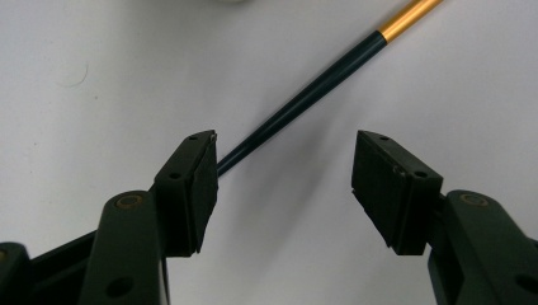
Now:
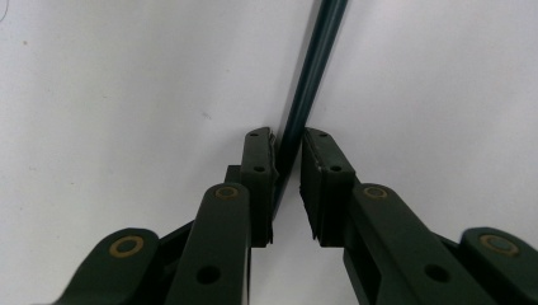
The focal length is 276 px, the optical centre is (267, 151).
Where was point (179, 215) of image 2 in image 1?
hidden
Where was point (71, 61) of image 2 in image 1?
[127, 113]
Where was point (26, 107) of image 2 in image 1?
[92, 143]
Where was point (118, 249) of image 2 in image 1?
on the gripper
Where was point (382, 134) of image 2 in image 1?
hidden
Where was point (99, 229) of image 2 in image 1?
hidden
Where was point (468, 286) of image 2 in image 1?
on the gripper
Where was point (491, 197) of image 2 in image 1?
hidden
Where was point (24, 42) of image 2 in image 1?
[96, 98]
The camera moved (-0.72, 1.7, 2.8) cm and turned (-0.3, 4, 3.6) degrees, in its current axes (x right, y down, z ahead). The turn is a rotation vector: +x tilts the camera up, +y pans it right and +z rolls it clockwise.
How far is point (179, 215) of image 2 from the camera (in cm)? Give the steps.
In image 1: hidden, so can't triangulate
Estimated depth ≈ 11.4 cm
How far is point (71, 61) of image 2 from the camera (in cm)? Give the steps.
In image 1: (127, 113)
Lens distortion: small
Without the rotation = (127, 113) rotated by (0.3, -4, -3.6) degrees = (99, 120)
Shift in y = 120 - 61 = 59 px
Pixels from centre = 120 - 151 = -31 px
Depth = (focal length × move down - pixels from centre × move ahead) / shift = (276 × 1.7 - (-31) × 2.8) / 59 = (469.2 - (-86.8)) / 59 = 556 / 59 = 9.4 cm
